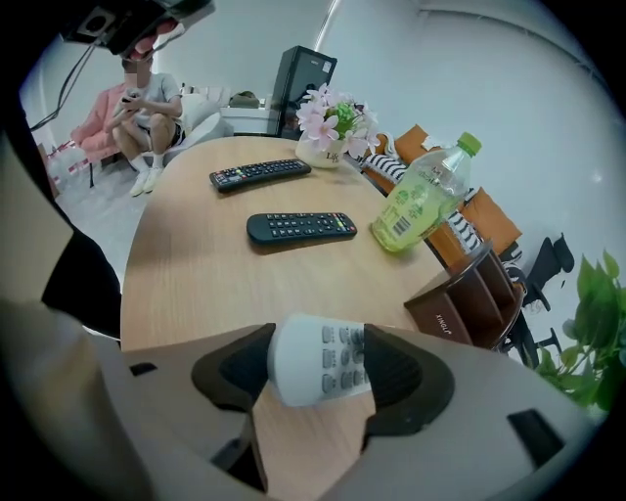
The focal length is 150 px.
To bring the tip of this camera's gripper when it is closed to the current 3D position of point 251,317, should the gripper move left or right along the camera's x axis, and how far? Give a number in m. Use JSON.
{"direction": "left", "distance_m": 0.050}

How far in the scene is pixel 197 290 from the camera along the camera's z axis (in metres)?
0.118

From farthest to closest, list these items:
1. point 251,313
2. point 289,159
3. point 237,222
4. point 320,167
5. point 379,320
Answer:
point 320,167 → point 289,159 → point 237,222 → point 379,320 → point 251,313

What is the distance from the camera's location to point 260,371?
7.0 cm

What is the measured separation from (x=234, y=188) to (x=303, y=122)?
0.657 feet

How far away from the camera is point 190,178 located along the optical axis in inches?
7.94

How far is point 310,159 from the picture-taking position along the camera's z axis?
33.0 cm

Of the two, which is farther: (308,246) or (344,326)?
(308,246)

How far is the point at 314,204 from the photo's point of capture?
0.245m

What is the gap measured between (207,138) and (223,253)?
1365 millimetres

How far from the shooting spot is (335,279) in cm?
17.1

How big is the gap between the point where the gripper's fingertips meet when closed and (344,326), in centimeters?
3.0

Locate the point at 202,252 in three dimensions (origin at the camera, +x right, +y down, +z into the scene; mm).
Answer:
(-123, 2, 140)

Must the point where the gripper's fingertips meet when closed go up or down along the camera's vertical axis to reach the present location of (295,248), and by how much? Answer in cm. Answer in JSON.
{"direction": "up", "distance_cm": 5.7}

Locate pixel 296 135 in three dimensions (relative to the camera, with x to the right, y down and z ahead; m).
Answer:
(-0.180, -1.188, 1.283)

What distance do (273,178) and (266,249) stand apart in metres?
0.146

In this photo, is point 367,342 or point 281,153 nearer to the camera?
point 367,342

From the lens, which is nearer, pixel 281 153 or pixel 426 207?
pixel 426 207

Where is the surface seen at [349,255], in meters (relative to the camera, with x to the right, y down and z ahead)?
(0.048, 0.006, 0.200)

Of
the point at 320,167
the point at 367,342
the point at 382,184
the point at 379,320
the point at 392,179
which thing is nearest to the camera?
the point at 367,342

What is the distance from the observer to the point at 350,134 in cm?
24.0

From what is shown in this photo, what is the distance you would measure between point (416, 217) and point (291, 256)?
169mm

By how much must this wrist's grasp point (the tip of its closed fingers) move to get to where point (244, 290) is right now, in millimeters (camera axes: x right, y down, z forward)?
(-62, -15, 27)

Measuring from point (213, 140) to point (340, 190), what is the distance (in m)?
0.398

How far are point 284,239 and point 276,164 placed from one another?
177mm

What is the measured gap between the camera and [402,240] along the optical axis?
20.1 cm

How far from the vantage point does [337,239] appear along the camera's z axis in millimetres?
212
